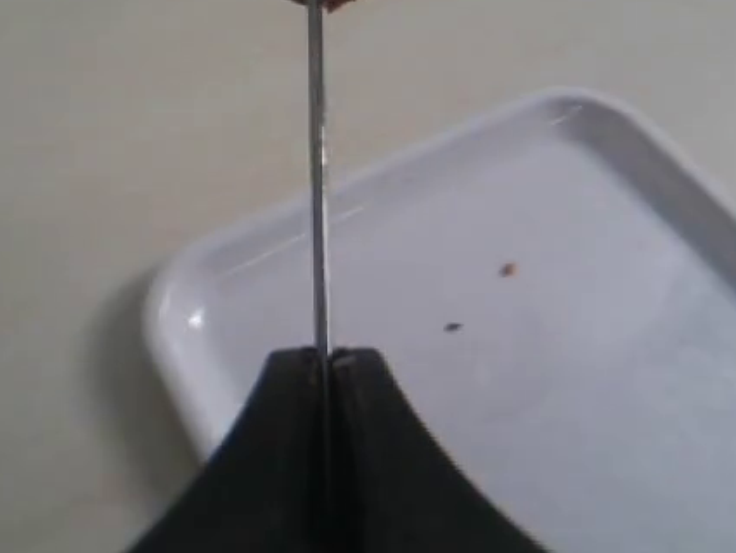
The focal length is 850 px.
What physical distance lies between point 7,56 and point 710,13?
0.288 m

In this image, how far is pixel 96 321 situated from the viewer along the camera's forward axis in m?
0.257

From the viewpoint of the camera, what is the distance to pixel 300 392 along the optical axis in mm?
102

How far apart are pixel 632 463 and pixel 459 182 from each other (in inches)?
4.11

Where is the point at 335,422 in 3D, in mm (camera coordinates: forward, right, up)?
(102, -4, -17)

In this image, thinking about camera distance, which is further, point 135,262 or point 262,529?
point 135,262

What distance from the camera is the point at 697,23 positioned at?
36.1 centimetres

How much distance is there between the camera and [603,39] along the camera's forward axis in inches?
13.75

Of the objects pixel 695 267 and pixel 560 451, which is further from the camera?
pixel 695 267

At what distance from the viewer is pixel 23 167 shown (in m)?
0.282

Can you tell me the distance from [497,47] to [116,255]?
0.567 feet

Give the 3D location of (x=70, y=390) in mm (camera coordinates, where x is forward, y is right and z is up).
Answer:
(245, -85, -33)

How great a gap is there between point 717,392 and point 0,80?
262mm

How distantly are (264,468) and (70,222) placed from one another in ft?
0.687

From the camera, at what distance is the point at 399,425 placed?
0.312 ft

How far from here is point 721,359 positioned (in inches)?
10.84

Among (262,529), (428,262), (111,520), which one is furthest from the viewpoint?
(428,262)

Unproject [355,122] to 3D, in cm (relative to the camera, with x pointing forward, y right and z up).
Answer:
(31.1, -0.4, 5.7)

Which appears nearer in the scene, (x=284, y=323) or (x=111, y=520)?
(x=111, y=520)

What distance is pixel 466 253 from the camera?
28.3 cm

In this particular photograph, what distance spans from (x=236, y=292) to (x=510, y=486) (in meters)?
0.097

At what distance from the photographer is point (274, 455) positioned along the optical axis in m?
0.089

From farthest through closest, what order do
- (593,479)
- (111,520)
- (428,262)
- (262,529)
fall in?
(428,262), (593,479), (111,520), (262,529)
